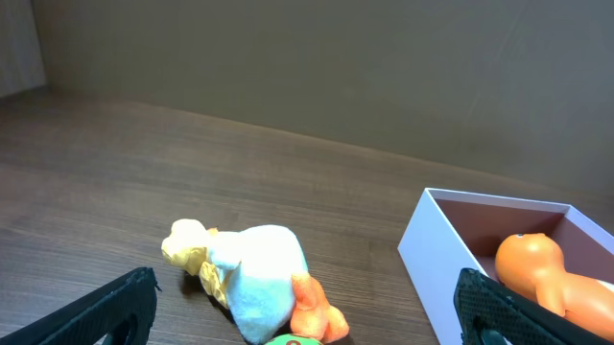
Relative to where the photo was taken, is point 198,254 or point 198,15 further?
point 198,15

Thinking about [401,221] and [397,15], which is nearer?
[401,221]

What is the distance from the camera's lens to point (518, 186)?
0.612m

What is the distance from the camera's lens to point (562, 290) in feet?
0.956

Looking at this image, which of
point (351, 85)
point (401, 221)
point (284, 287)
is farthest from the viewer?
point (351, 85)

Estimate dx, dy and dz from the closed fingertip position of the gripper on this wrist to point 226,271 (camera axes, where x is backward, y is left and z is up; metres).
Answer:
(-0.154, 0.064, -0.045)

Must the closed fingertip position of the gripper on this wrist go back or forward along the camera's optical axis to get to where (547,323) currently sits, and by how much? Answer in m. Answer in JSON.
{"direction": "back", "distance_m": 0.034}

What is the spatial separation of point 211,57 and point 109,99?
0.227 meters

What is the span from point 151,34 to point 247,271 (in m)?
0.521

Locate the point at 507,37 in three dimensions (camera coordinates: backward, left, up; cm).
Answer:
(-51.5, -33.4, 22.7)

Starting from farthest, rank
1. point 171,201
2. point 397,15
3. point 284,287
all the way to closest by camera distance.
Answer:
1. point 397,15
2. point 171,201
3. point 284,287

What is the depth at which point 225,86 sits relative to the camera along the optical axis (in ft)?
1.958

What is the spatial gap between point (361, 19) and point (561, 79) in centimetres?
36.7

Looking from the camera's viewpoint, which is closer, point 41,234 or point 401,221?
point 41,234

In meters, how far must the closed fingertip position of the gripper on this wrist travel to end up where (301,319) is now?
0.163

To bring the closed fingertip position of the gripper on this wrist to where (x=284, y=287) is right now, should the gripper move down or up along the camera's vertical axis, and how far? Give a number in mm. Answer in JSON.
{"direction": "down", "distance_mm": 53}

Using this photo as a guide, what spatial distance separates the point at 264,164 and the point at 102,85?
0.393 m

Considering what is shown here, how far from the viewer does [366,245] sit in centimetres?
38.1

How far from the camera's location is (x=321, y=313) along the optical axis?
0.247 meters

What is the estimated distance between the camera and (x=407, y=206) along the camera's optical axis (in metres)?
0.472

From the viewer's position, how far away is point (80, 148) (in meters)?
0.448

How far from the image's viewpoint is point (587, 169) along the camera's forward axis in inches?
24.42

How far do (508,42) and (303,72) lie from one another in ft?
1.154

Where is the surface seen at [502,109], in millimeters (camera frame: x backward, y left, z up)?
(-574, -361, 119)

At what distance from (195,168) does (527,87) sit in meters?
0.584

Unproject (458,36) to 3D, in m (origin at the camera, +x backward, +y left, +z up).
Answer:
(-0.521, -0.253, 0.231)

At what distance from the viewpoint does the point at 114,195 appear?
14.66 inches
